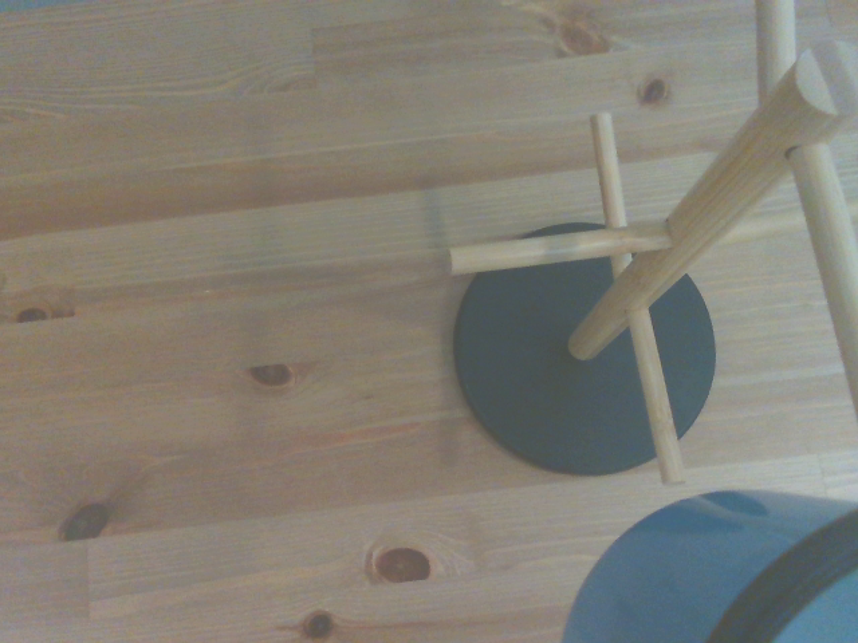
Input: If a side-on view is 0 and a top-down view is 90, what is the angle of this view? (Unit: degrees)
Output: Roughly 77 deg.
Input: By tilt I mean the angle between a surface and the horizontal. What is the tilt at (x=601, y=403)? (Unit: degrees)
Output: Roughly 2 deg.
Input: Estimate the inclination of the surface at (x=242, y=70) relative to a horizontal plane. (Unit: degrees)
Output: Roughly 0 deg.
